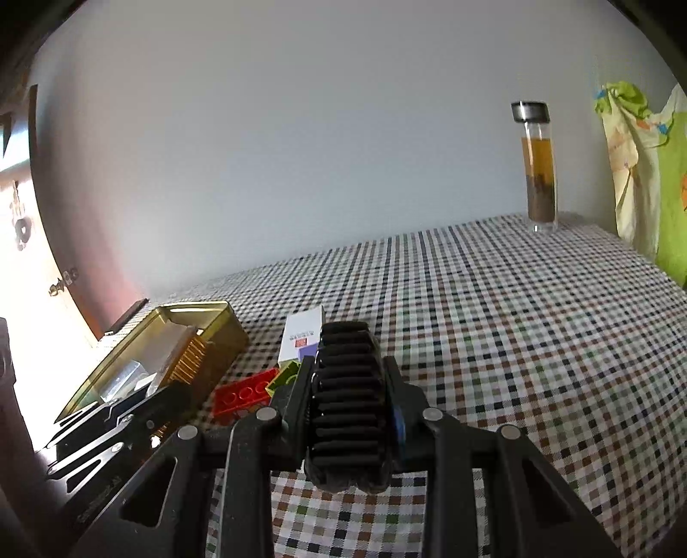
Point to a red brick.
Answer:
(245, 393)

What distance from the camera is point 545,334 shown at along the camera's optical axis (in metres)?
0.174

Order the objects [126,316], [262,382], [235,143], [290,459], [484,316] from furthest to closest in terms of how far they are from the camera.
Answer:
[126,316] > [235,143] > [484,316] > [262,382] > [290,459]

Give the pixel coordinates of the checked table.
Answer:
[514, 343]

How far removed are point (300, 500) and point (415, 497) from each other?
69mm

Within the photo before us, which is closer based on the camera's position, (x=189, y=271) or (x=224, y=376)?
(x=224, y=376)

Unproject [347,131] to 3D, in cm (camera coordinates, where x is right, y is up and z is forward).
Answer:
(0.2, 26.8, 37.4)

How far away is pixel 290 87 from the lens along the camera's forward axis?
0.337 meters

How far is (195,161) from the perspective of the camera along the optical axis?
41.8 centimetres

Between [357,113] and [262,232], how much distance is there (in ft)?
0.935

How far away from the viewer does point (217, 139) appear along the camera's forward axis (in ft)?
1.288

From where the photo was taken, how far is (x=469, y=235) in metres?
0.378

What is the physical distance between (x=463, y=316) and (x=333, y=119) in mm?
362

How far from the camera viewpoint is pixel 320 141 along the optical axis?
15.24 inches

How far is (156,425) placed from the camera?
0.099 meters

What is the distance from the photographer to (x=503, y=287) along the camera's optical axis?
0.246 metres

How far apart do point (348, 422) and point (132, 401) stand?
0.446 feet

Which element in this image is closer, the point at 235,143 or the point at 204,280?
the point at 235,143

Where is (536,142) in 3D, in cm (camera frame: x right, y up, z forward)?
(28.3, 22.7, 26.6)
